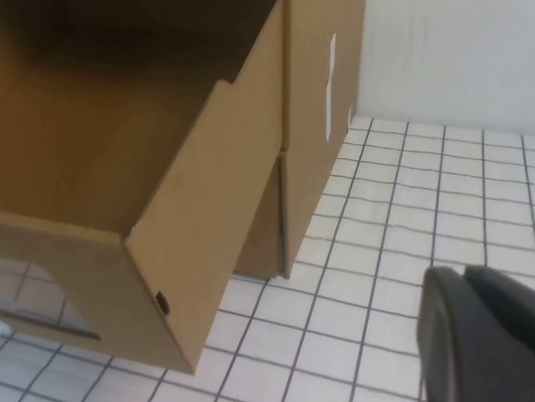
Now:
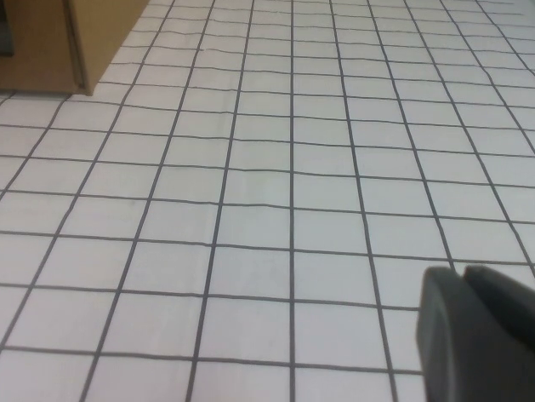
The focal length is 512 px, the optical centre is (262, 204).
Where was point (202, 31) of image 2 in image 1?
[390, 200]
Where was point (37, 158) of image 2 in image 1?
[243, 357]
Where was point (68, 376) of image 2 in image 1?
out of view
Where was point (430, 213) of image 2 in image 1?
out of view
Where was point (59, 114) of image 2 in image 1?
[261, 301]
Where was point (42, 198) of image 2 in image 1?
out of view
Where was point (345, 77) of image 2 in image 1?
out of view
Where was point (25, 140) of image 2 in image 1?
[234, 330]
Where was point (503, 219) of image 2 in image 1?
out of view
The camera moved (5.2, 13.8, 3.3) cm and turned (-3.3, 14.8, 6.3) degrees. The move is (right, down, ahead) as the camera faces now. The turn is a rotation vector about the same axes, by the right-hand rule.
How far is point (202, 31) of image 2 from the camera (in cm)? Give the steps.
Same point in image 1: (390, 200)
Lens distortion: small
Without the rotation = (390, 200) rotated by (3.3, -14.8, -6.3) degrees = (253, 164)
Disparity in y = 164 - 31 = 133 px
Pixels from centre = 164 - 204 = -40 px
Depth = (focal length × move down - pixels from centre × move ahead) / disparity = (512 × 13.8 - (-40) × 3.3) / 133 = (7065.6 - (-132)) / 133 = 7197.6 / 133 = 54.1 cm
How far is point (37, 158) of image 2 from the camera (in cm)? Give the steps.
Same point in image 1: (243, 357)
Lens distortion: small
Without the rotation = (243, 357) rotated by (3.3, -14.8, -6.3) degrees = (124, 339)
Disparity in y = 339 - 158 = 181 px
Pixels from centre = 339 - 204 = 135 px
Depth = (focal length × move down - pixels from centre × move ahead) / disparity = (512 × 13.8 - 135 × 3.3) / 181 = (7065.6 - 445.5) / 181 = 6620.1 / 181 = 36.6 cm
